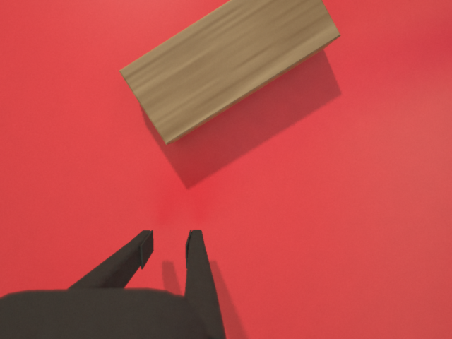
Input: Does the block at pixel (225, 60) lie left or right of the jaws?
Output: Right.
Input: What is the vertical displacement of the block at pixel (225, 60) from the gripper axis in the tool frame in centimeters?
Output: 9.6 centimetres up.
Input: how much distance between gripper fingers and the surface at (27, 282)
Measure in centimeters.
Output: 10.3 centimetres.
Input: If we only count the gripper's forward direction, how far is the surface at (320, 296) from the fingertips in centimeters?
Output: 2.5 centimetres.
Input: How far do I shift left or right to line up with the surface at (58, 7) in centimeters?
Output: 6.5 centimetres to the left.
